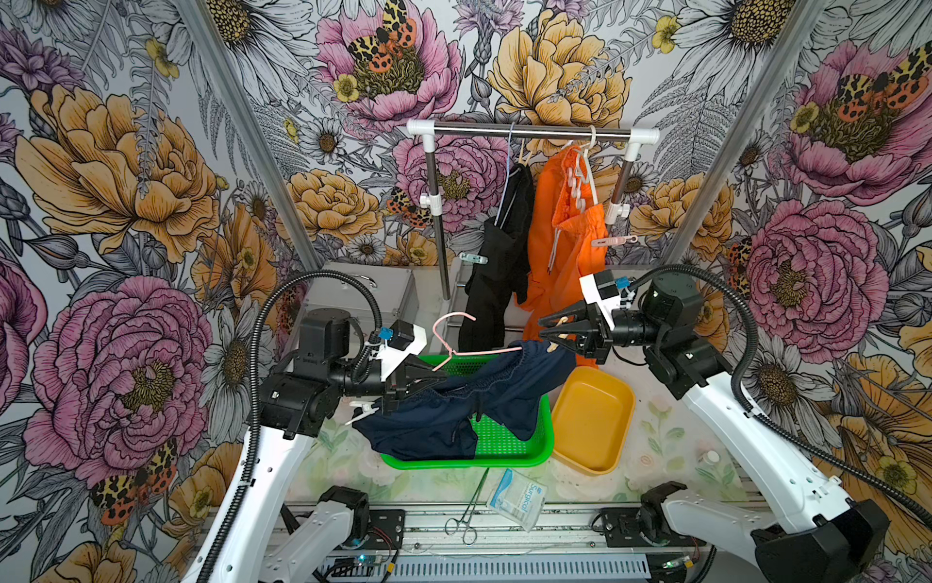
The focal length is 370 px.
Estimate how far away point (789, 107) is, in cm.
79.2
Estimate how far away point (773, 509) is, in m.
0.430
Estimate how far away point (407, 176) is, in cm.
101.8
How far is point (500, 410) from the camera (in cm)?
88.1
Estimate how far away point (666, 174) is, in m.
1.021
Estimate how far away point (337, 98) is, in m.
0.865
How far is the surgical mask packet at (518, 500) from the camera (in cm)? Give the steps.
Real size ≈ 10.7 cm
Edge pixels: (494, 488), (541, 512)
Apparent size = √((541 - 494)² + (512 - 488)²) = 53 px
Depth = focal length · real size / apparent size = 370 · 10.7 / 53 = 74.7 cm
